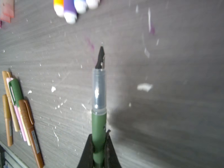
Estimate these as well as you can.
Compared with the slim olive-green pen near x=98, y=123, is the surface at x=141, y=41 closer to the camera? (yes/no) No.
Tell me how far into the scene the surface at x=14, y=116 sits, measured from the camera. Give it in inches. Roughly 7.4 inches.
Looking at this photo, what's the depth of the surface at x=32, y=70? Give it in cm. I'd estimate 16.0 centimeters.
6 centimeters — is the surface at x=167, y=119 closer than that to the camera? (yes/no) No.
